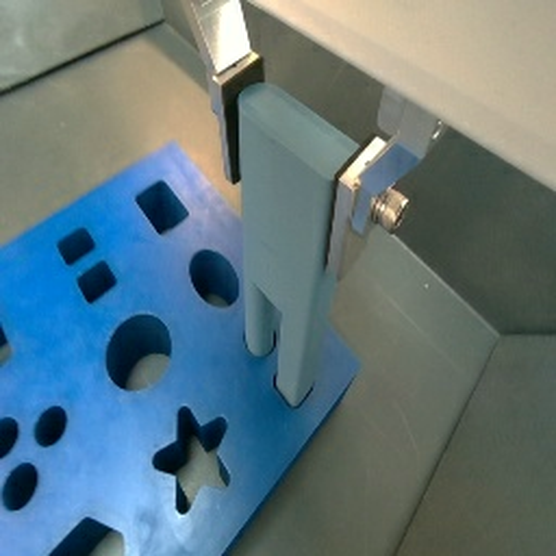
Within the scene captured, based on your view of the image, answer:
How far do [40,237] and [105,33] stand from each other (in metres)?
0.304

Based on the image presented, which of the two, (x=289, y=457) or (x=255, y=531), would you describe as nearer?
(x=289, y=457)

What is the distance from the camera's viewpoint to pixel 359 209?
10.8 cm

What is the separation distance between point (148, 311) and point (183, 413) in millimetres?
61

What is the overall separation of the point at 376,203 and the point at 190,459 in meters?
0.204

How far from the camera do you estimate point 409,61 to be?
2.87 inches

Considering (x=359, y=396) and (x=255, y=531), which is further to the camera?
(x=359, y=396)

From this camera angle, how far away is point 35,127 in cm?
38.2

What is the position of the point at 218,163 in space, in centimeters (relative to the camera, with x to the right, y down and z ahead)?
(-6.0, -9.6, 38.2)

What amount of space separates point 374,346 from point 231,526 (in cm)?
17.1

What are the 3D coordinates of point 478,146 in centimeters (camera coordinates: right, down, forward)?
(16.8, -8.0, 27.2)

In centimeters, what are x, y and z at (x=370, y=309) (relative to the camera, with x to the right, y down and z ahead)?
(9.3, 2.2, 31.8)

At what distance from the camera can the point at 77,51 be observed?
1.440ft

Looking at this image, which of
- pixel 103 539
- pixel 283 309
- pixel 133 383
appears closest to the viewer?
pixel 283 309

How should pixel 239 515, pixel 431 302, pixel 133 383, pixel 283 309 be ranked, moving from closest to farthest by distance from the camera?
1. pixel 283 309
2. pixel 239 515
3. pixel 133 383
4. pixel 431 302

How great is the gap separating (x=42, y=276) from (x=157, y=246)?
83mm

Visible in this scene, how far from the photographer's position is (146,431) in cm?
20.8

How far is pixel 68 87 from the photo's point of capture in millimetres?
418

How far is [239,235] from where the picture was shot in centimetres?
28.0

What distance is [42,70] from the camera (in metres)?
0.420

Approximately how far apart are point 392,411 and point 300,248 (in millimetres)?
192

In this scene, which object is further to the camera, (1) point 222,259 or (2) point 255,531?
(1) point 222,259

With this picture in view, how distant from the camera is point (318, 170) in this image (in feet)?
0.358
